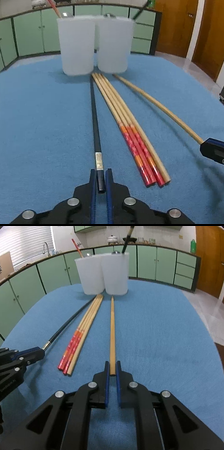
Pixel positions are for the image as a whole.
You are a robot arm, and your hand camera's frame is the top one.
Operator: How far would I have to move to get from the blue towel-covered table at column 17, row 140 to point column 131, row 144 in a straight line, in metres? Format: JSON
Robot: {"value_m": 0.137}
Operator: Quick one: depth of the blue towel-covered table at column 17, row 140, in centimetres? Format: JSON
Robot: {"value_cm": 14.9}
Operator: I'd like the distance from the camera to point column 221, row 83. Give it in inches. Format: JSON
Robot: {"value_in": 69.0}
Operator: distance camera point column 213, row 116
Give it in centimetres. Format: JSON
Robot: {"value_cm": 23.5}
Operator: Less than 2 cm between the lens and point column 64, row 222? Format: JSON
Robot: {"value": false}
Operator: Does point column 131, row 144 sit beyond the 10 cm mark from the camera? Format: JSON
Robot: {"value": true}
